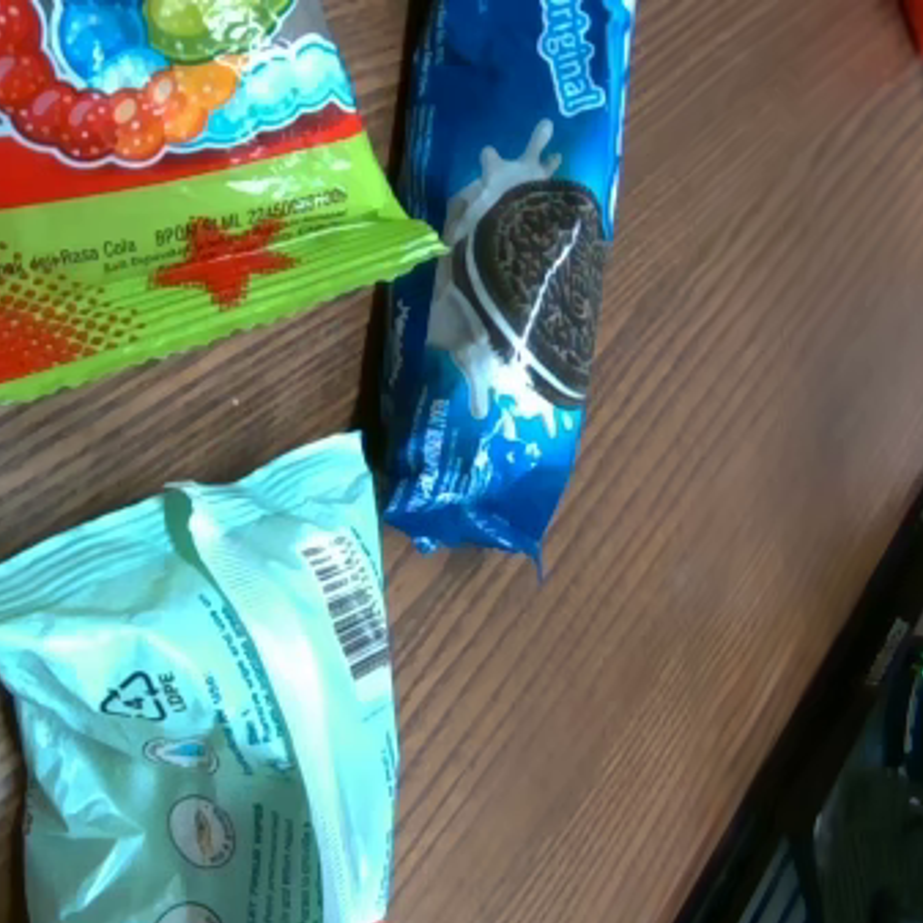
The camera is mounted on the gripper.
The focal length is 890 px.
<question>In the left-right direction, how far is the teal packet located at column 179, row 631 from the fingers?</question>
<answer>Around 22 mm to the left.</answer>
<question>please estimate depth for the barcode</question>
<answer>Depth: 156 mm.</answer>
<question>Would moving the gripper 50 mm in its pointing direction leave it still before the teal packet?</question>
<answer>no</answer>
